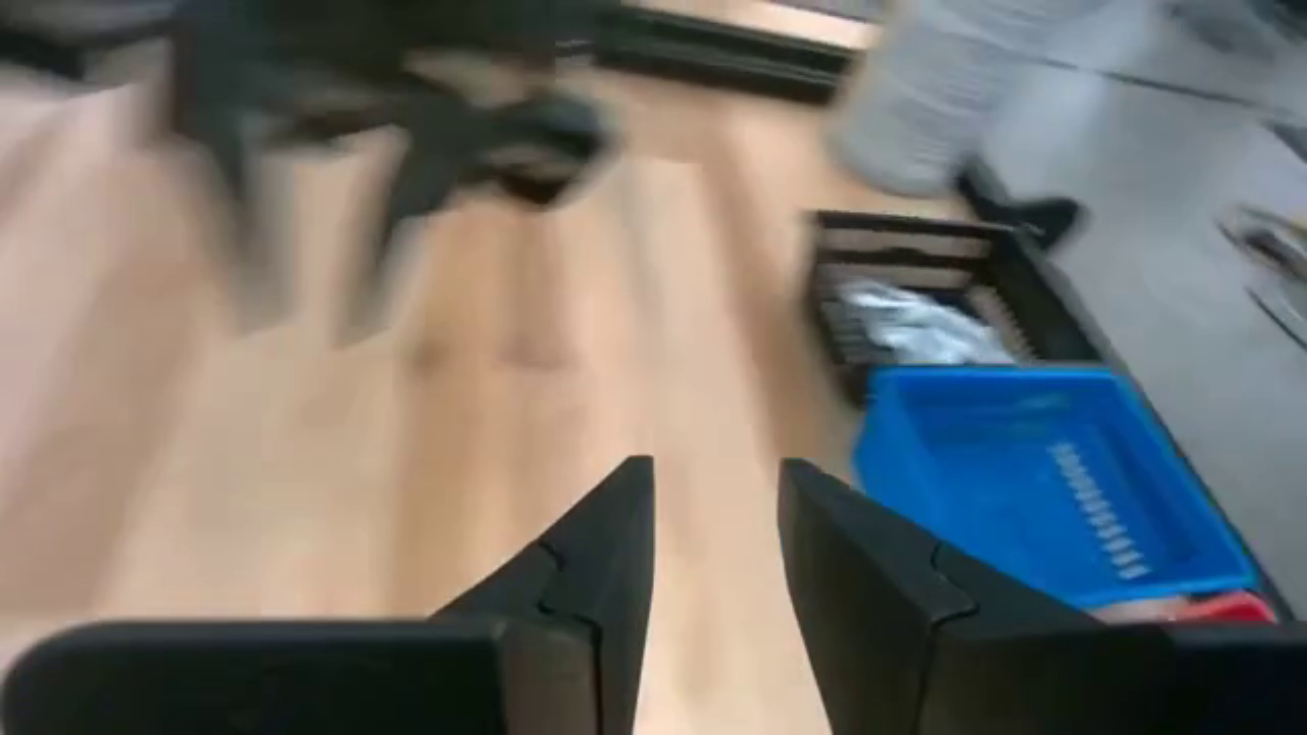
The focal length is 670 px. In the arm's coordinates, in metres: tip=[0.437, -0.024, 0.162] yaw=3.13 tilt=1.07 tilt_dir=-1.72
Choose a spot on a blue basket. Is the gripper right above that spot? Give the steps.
Blue basket: pixel (1018, 456)
Going straight down, the gripper lands at: (565, 717)
Gap right in the image: about 0.243 m
Gap up in the image: about 0.147 m
Image right, in the arm's axes = (cos(yaw), sin(yaw)) = (cos(3.13), sin(3.13)) = (-1.000, 0.012)
Image up, in the arm's axes = (-sin(yaw), cos(yaw)) = (-0.012, -1.000)
Move = gap right * image right + gap up * image up = 0.243 * (-1.000, 0.012) + 0.147 * (-0.012, -1.000) = (-0.245, -0.144) m
Target = tip + move = (0.437, -0.024) + (-0.245, -0.144) = (0.192, -0.168) m
Length of the move = sqrt((-0.245)^2 + (-0.144)^2) = 0.284 m
Lined up (within 0.02 m)? 0.284 >= 0.02, so no
